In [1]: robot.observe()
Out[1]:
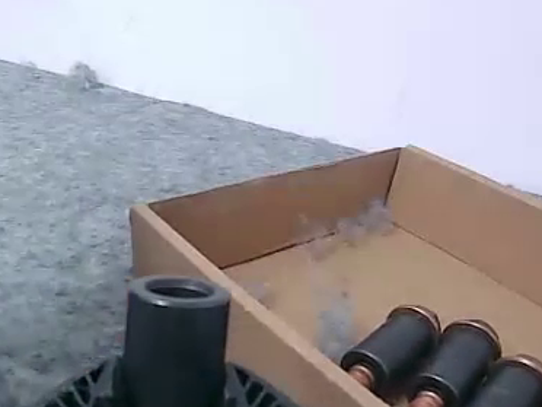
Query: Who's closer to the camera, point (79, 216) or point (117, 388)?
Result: point (117, 388)
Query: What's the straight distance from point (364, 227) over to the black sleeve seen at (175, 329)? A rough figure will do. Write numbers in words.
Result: twenty-four centimetres
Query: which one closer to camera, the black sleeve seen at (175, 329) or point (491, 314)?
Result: the black sleeve seen at (175, 329)
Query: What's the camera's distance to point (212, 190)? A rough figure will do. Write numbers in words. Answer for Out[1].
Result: twenty-eight centimetres
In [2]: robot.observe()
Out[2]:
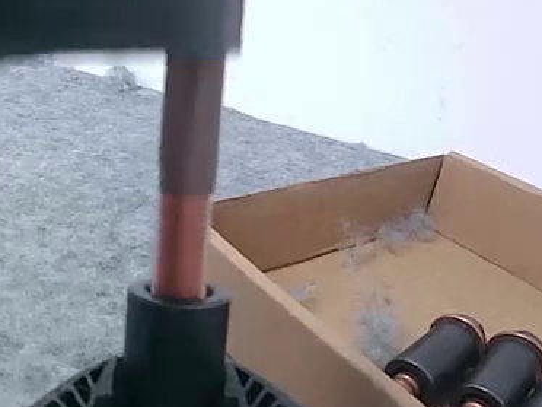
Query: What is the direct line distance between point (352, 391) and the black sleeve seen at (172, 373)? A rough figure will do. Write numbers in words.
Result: eight centimetres
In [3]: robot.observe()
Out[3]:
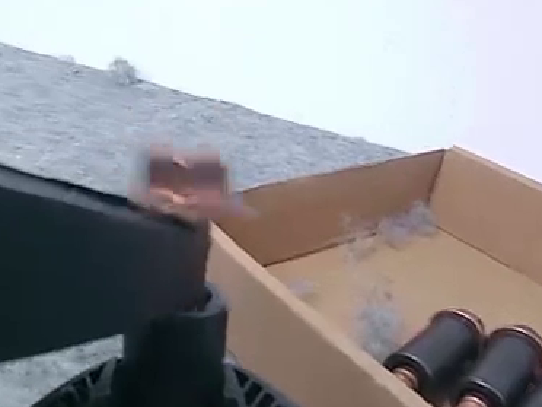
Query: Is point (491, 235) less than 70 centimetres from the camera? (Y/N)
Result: Y
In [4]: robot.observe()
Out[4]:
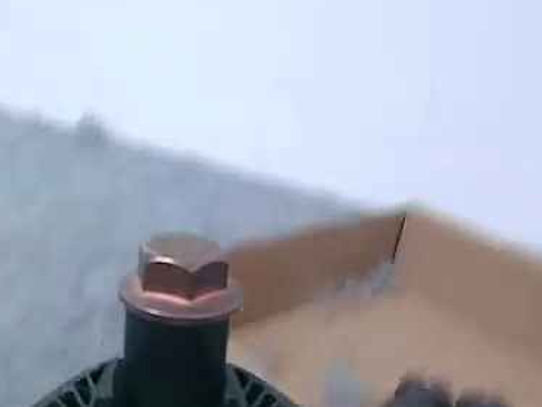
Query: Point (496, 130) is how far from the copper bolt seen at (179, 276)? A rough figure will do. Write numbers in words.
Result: thirty-four centimetres
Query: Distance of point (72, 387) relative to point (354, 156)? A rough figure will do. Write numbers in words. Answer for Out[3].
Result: thirty-five centimetres
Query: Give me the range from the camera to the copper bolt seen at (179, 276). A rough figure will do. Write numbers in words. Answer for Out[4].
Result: eleven centimetres
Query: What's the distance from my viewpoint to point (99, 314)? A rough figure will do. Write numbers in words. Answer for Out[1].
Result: twenty-five centimetres
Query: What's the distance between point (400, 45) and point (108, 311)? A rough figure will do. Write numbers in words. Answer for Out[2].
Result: twenty-seven centimetres
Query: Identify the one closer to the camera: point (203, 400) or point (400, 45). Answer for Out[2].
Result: point (203, 400)
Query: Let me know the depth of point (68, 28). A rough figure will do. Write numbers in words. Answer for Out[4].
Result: fifty-two centimetres
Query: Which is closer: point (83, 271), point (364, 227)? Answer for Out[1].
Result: point (83, 271)
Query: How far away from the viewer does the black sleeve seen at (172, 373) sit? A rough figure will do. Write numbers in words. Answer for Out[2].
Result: eleven centimetres
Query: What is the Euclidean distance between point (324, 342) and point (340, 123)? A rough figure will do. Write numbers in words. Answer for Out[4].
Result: twenty centimetres
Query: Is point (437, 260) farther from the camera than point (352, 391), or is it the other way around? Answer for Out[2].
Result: point (437, 260)
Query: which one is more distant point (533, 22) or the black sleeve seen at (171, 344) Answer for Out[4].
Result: point (533, 22)
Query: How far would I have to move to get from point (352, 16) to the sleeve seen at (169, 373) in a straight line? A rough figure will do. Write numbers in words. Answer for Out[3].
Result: thirty-seven centimetres
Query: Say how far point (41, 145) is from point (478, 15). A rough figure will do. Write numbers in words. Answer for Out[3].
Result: twenty-seven centimetres
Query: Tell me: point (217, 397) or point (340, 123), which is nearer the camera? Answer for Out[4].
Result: point (217, 397)
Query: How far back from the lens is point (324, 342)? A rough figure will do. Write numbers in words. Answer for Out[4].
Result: twenty-nine centimetres
